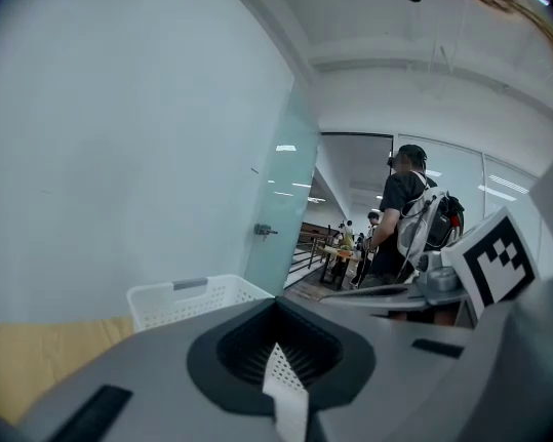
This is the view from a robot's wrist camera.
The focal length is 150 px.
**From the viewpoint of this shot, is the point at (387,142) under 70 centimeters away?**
no

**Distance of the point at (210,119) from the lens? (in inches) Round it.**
The point at (210,119) sits about 28 inches away.

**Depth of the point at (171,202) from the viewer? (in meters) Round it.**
Somewhere near 0.65 meters.

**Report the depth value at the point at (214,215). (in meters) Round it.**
That's 0.89 meters.

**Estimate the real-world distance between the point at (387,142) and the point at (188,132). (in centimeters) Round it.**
Around 210 centimeters.

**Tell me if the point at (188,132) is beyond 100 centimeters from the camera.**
no

